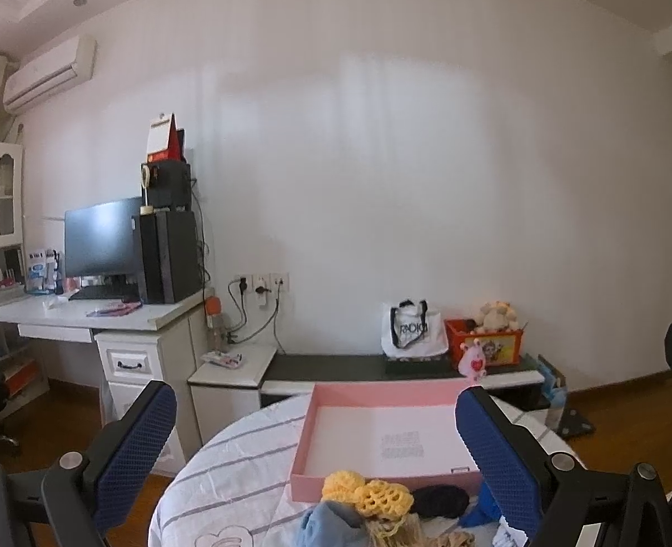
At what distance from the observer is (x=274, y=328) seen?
71.72 inches

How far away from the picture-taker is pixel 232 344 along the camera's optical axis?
1784 millimetres

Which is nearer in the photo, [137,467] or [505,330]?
[137,467]

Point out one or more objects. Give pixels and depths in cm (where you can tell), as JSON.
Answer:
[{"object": "white desk", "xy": [91, 315], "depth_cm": 129.7}, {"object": "low cabinet", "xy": [397, 376]}, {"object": "striped cloth", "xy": [224, 484], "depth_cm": 39.7}, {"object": "light blue cloth", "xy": [333, 546]}, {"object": "pink shallow box", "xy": [316, 440]}]

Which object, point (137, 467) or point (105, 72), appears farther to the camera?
point (105, 72)

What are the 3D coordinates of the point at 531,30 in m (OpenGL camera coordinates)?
(1.180, 1.466, -1.509)

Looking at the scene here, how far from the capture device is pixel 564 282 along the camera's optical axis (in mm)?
1696

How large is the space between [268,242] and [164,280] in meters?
0.555

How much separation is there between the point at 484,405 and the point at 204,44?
7.360 ft

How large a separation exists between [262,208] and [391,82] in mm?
937

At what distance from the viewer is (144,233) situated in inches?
56.56

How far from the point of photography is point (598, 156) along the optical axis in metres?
1.583

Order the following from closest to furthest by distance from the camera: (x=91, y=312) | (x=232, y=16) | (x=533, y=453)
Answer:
(x=533, y=453) < (x=91, y=312) < (x=232, y=16)

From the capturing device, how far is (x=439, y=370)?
56.57 inches

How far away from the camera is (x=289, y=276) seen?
70.28 inches

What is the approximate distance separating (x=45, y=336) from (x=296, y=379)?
1286mm

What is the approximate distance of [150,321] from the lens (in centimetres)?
124.4

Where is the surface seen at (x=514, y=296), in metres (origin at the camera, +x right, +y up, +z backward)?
(0.955, -0.112, -1.727)
